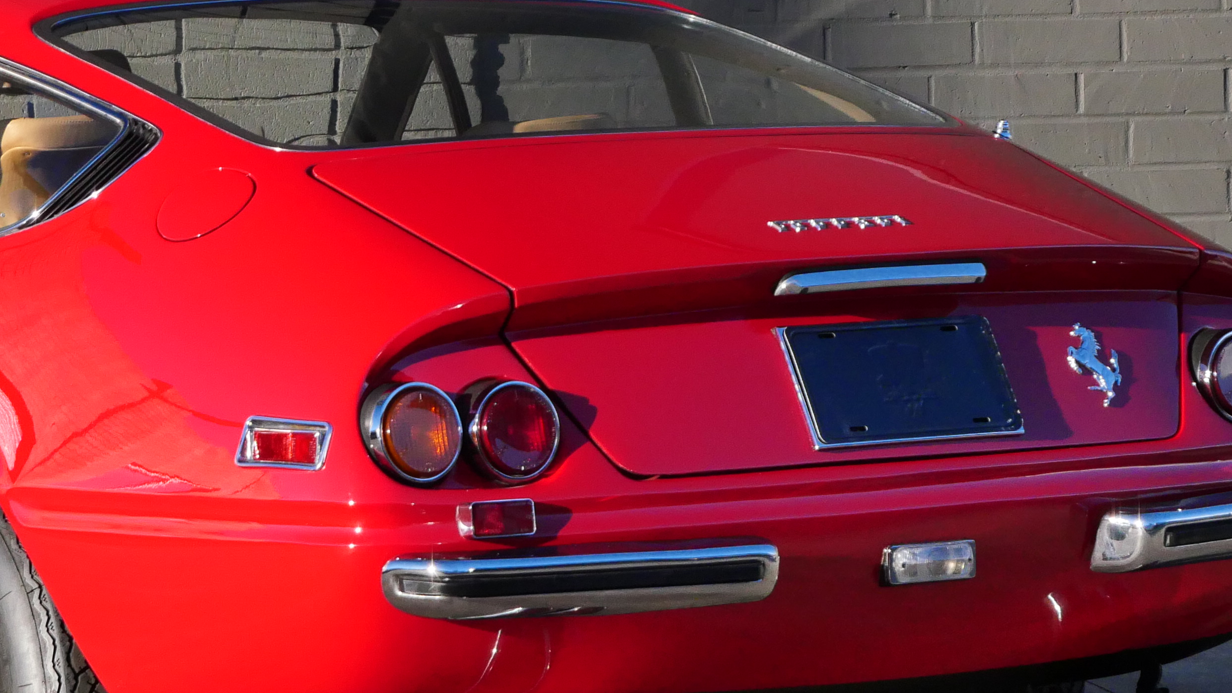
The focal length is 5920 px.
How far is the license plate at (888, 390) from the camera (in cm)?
701.3
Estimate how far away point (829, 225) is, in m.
6.912
